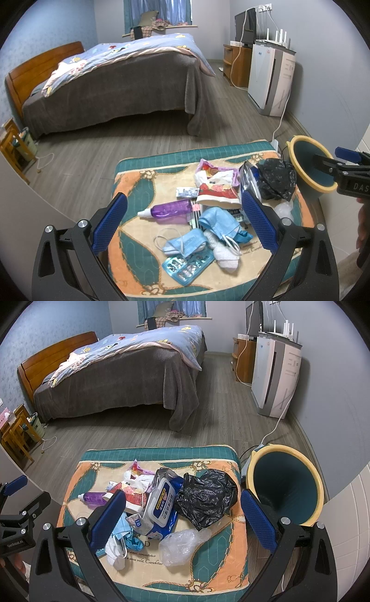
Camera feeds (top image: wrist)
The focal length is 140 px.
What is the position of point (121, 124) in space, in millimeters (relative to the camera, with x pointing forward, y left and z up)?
(1002, 493, 219)

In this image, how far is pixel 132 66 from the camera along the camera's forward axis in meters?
0.650

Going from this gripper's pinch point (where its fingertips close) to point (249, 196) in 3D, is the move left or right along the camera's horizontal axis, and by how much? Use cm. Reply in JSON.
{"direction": "right", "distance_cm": 4.9}

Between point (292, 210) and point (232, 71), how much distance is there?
156.4 centimetres

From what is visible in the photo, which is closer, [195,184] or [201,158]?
[195,184]

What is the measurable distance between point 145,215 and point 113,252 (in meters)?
0.126

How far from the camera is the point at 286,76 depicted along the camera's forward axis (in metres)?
0.761

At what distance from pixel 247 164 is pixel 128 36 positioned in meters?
3.512

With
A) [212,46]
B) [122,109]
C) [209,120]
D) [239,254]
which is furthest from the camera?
[212,46]

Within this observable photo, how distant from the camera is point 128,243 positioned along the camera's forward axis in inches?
9.94

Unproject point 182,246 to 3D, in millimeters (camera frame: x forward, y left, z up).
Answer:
(223, 6, -173)

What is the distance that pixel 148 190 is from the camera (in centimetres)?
35.5

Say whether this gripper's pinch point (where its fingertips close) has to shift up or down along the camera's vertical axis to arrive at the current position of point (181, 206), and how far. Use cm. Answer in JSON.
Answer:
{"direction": "down", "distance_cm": 8.0}

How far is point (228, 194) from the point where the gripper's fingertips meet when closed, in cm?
19.7

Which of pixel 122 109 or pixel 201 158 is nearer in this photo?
pixel 201 158

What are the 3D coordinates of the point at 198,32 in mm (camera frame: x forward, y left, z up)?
(2208, -277, 2548)

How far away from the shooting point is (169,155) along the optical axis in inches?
16.60

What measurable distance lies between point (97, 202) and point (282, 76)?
141.3 centimetres

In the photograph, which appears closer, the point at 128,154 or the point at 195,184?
the point at 195,184

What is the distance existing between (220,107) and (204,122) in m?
0.275

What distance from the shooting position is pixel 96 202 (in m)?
0.561

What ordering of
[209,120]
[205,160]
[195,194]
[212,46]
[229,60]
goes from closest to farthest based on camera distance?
[195,194] → [205,160] → [209,120] → [229,60] → [212,46]

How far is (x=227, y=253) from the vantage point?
0.206 m

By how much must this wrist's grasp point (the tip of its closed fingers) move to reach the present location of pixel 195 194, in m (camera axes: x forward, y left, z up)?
(0.202, -0.024, -0.065)

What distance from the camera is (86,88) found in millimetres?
710

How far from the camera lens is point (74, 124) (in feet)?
2.937

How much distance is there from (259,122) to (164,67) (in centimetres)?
76.2
